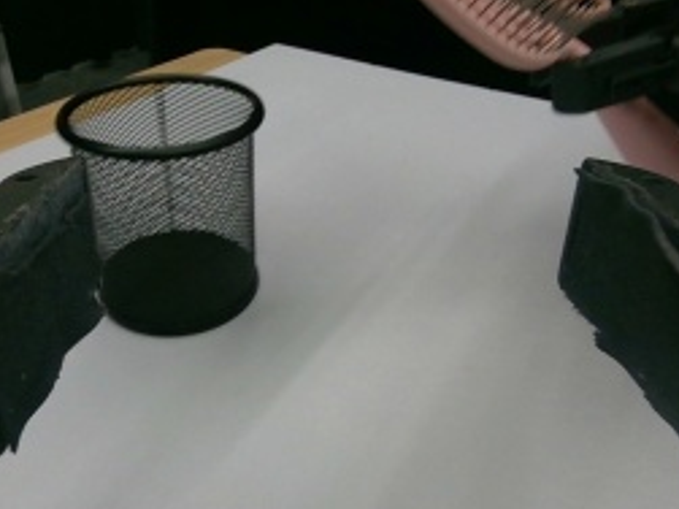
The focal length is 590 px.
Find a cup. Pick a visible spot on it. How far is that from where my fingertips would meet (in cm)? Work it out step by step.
Where the fingertips would meet: pixel (344, 224), depth ≈ 11.2 cm
Cup: pixel (158, 131), depth ≈ 30.5 cm
Ahead = object depth − fingertip depth = 30.5 − 11.2 = 19.3 cm
Right of the fingertips ≈ -7.9 cm
Down from the fingertips ≈ -4.5 cm
Total distance = √(ahead² + right² + down²) = √(19.3² + (-7.9)² + (-4.5)²) = 21.3 cm
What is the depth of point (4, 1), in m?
2.133
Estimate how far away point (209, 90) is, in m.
0.292
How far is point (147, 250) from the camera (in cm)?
25.5
